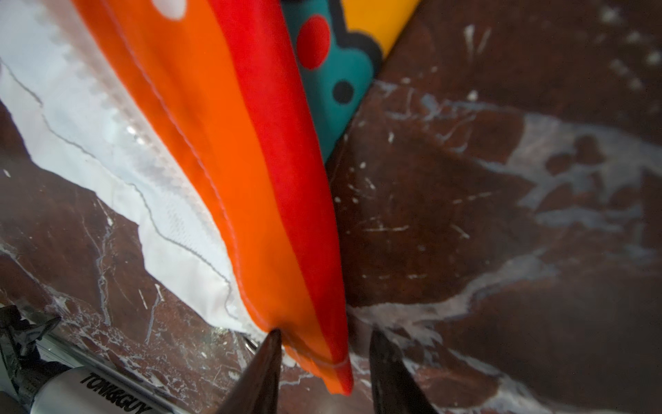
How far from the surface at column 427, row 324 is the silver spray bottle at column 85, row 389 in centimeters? 29.3 cm
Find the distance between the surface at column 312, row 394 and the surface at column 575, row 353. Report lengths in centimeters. 11.1 cm
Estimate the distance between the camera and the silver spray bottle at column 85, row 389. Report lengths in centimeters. 20.3 cm
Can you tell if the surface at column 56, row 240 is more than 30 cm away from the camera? No
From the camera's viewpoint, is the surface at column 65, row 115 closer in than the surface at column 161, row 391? Yes
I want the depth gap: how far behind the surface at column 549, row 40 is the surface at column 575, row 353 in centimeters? 2.3 cm
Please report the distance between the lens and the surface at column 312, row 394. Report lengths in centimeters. 12.5 cm
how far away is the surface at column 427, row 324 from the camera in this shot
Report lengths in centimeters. 8.2 cm
